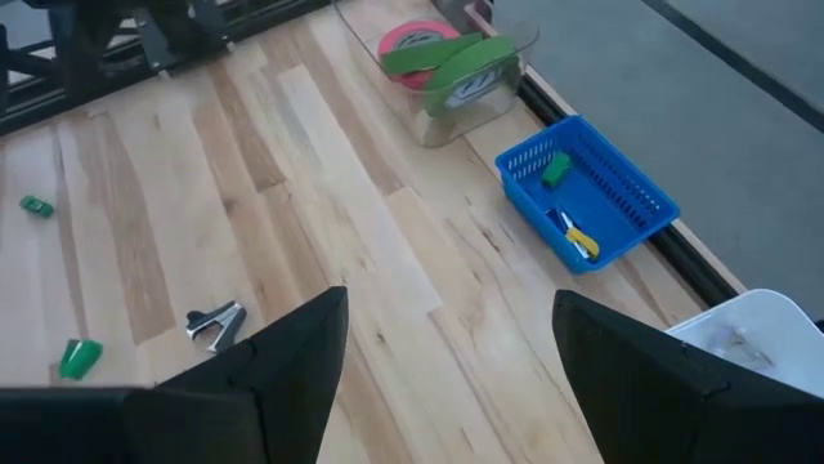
1. Checking alignment with the tape located at x=482, y=65: does the arm go left or right?
a) left
b) right
b) right
2. Checking alignment with the blue basket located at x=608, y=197: does the arm go left or right?
a) left
b) right
b) right
3. How far does the hand need to go straight ahead to be even with the tape located at x=482, y=65?
a) 1739 millimeters
b) 370 millimeters
c) 802 millimeters
b) 370 millimeters
4. In the picture from the camera on the wrist, what's the up/down difference between the tape located at x=482, y=65 and the gripper's direction line?
a) down by 67 millimeters
b) up by 67 millimeters
b) up by 67 millimeters
